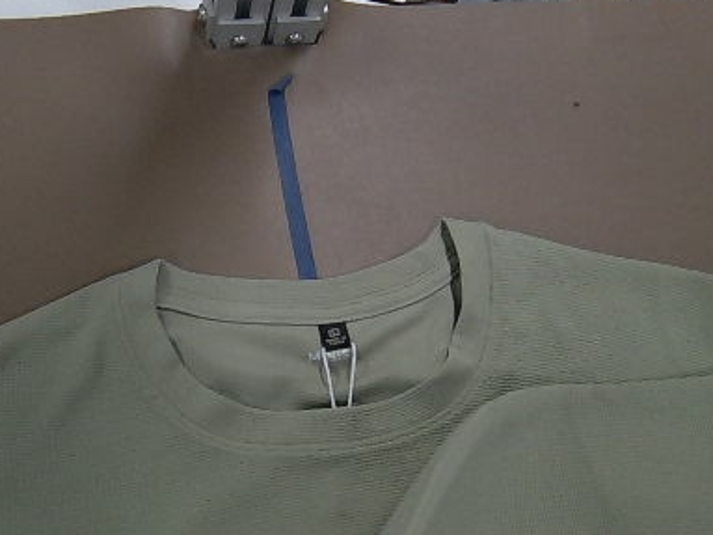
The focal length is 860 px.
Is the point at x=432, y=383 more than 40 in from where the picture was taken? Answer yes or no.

no

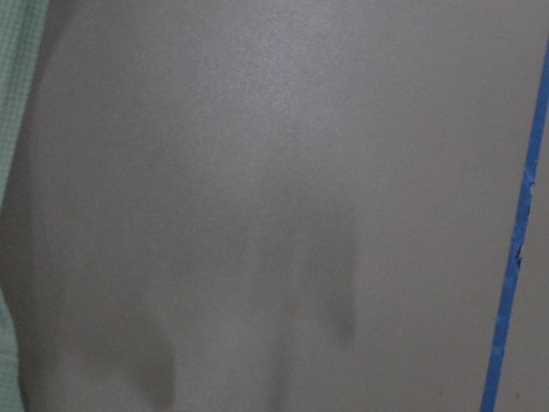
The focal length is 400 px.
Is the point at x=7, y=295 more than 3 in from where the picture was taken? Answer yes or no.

yes

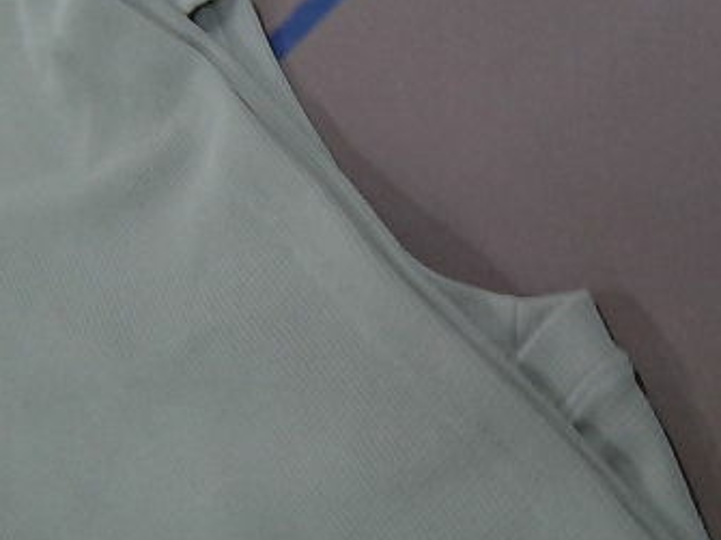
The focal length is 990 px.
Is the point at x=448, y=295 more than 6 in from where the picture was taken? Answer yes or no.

yes

